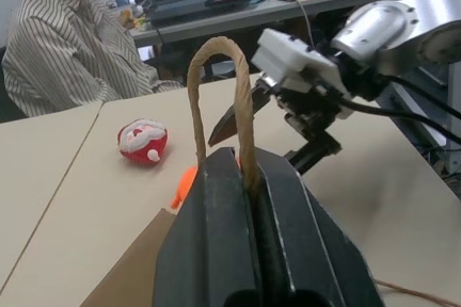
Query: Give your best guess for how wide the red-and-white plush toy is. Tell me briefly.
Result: Close to 2.5 in.
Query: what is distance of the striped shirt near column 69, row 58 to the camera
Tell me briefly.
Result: Around 34.6 in.
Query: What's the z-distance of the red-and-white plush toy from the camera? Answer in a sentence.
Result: That's 21.0 in.
